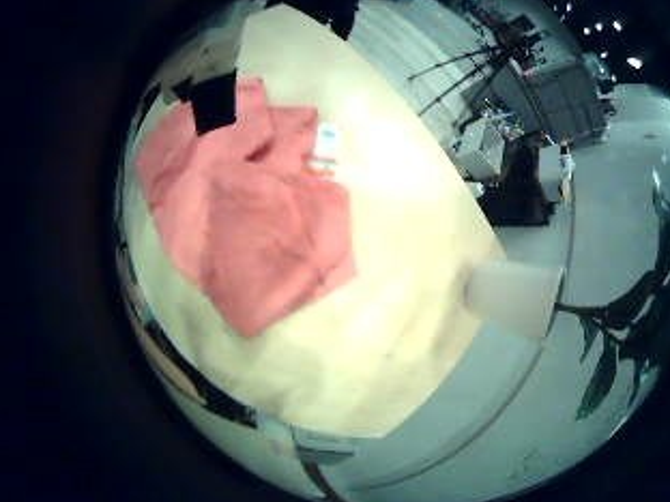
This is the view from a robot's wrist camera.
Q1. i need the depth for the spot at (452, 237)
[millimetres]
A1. 280 mm

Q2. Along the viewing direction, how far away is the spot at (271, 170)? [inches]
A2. 8.4 in

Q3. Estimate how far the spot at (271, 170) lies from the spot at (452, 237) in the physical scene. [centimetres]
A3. 35.5 cm

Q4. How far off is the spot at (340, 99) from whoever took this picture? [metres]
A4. 0.220 m

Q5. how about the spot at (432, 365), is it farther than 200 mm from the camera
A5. yep

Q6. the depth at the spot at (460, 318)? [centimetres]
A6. 31.7 cm

